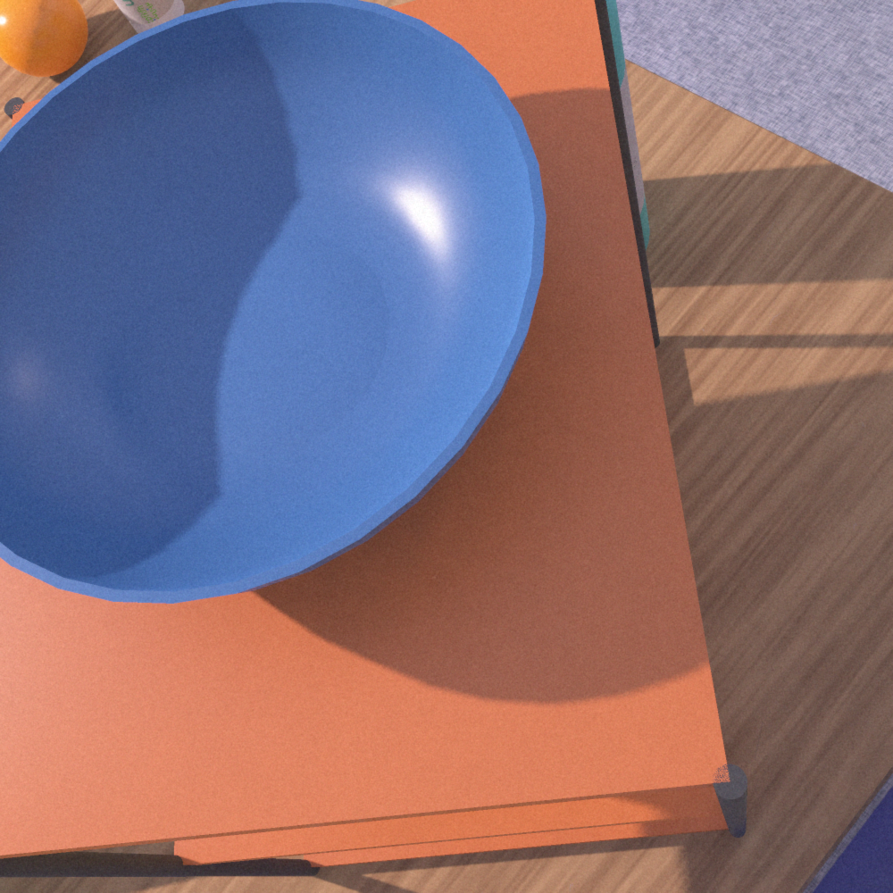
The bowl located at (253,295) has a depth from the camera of 34 centimetres.
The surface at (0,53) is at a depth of 80 centimetres.
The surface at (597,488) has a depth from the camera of 29 centimetres.
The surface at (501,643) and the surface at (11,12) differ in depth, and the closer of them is the surface at (501,643).
